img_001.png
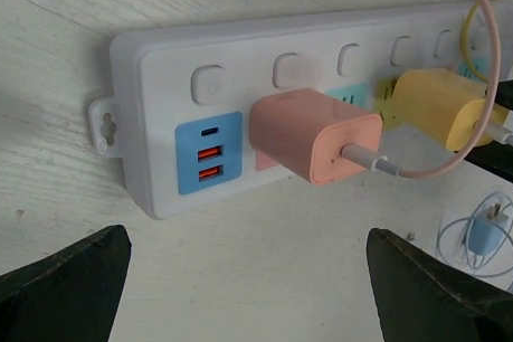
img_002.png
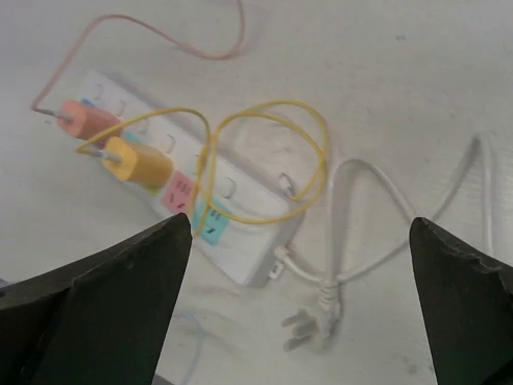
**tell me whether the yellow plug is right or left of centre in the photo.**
Left

